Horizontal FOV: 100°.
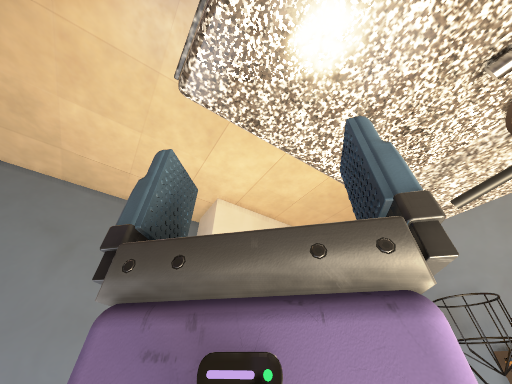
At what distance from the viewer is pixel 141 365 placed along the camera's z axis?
0.052m

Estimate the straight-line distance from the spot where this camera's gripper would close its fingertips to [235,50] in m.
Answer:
0.277

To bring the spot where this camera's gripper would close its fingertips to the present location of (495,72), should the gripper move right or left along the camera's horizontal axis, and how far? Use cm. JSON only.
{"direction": "right", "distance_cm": 35.6}

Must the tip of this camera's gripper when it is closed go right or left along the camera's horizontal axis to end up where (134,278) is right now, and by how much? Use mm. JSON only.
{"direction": "left", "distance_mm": 41}

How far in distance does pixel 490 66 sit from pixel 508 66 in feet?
0.063

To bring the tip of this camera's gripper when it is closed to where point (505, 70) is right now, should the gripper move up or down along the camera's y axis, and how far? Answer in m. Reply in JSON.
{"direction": "up", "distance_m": 0.159}

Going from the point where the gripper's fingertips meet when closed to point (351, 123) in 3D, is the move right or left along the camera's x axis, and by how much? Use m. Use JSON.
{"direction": "right", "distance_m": 0.044}

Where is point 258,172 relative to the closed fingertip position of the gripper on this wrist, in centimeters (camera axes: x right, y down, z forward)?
(1.9, -15.1, 175.2)

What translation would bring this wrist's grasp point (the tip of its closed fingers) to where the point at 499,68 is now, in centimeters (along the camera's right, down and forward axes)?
(35.8, -16.3, 18.9)

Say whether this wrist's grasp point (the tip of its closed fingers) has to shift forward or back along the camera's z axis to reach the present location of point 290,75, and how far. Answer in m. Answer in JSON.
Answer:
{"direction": "forward", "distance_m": 0.221}

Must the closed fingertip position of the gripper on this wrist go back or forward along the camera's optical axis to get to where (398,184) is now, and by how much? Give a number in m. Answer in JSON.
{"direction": "back", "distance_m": 0.053}

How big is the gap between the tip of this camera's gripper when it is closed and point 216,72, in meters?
0.288

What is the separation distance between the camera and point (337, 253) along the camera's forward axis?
0.060 m

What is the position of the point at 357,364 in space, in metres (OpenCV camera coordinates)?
(0.021, 0.035, 0.044)

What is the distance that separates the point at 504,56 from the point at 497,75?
0.082 feet

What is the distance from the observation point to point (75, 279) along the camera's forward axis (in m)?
1.664

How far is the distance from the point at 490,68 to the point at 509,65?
0.75 inches

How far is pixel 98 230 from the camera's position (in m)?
1.924

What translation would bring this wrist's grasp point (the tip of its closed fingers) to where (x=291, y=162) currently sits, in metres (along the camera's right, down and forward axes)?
(0.292, -0.225, 1.657)

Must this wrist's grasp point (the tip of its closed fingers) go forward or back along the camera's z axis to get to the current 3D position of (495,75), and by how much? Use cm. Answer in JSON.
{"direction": "forward", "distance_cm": 19.3}
